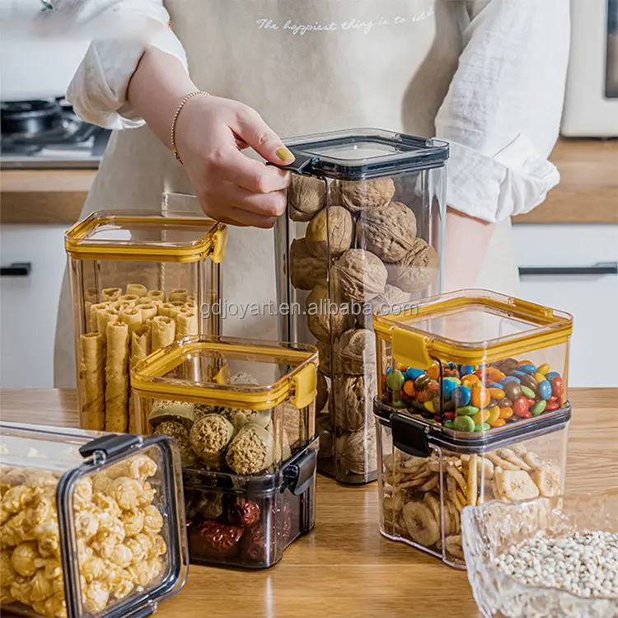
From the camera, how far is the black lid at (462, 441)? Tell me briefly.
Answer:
Approximately 90.8 cm.
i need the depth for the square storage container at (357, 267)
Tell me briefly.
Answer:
That's 101.2 cm.
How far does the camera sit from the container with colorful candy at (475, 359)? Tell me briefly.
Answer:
Approximately 90.1 cm.
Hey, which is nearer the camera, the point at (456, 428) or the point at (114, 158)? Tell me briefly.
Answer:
The point at (456, 428), by the look of it.
